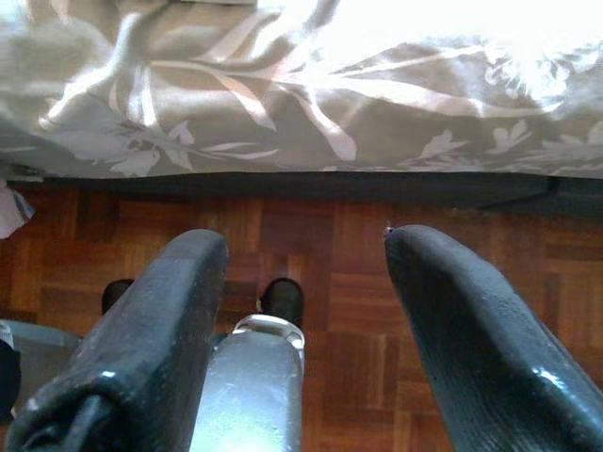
Prompt: Depth comparison between the spot at pixel (463, 284) and the spot at pixel (343, 102): which is farther?
Response: the spot at pixel (343, 102)

Prompt: So is the spot at pixel (252, 114) further from the camera than 500 millimetres, would you say?
Response: no

Prompt: Is the spot at pixel (366, 216) nearer to the camera than the spot at pixel (206, 29), or the other way round?
Response: the spot at pixel (206, 29)

Prompt: How far away from the viewer does the spot at pixel (440, 33) sit in millimeters? Roughly is fine. Don't use digits.
Response: two hundred sixty-five millimetres

